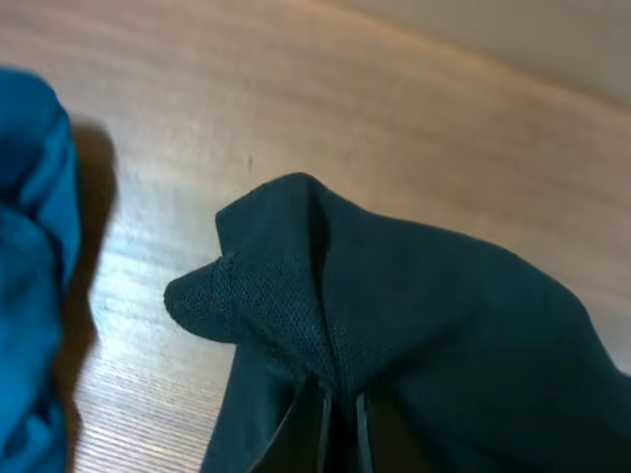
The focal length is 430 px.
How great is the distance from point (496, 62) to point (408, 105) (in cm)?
9.4

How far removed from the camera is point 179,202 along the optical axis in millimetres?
294

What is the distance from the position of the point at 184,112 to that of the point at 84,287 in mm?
135

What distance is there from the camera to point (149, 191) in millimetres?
295

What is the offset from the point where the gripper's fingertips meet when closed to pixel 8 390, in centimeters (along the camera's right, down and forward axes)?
(-16.3, 4.5, 13.3)

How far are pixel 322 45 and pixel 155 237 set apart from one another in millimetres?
195

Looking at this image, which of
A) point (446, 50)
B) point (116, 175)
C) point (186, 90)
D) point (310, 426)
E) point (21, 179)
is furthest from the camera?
point (446, 50)

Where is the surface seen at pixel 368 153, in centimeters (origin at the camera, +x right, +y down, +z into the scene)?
(4.0, -6.2, 31.6)

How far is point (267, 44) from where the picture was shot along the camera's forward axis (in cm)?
33.4

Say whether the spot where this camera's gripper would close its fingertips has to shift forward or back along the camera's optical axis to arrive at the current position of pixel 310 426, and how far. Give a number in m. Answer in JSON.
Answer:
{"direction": "back", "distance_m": 0.028}

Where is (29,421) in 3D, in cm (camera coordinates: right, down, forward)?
(-14.8, 9.6, 23.2)

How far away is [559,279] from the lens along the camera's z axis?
0.300 metres

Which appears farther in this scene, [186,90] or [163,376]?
[186,90]

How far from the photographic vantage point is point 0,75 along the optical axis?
0.242 meters

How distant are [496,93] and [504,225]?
0.374 ft

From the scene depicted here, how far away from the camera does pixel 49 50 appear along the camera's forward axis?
317 millimetres

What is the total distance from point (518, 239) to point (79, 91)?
13.11 inches

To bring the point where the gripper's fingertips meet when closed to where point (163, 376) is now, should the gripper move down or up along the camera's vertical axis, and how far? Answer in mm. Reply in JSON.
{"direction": "down", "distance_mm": 51}

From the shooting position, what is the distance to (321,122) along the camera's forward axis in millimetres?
320

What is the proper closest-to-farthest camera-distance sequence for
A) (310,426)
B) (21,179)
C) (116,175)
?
(310,426) → (21,179) → (116,175)

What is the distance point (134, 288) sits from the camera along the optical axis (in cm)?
27.7

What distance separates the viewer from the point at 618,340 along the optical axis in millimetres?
292

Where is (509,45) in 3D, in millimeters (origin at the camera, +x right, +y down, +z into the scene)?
(157, -155, 333)

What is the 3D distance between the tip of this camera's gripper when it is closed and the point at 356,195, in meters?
0.221

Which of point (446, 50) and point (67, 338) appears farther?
point (446, 50)

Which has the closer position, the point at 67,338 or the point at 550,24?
the point at 67,338

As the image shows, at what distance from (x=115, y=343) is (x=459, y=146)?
275 mm
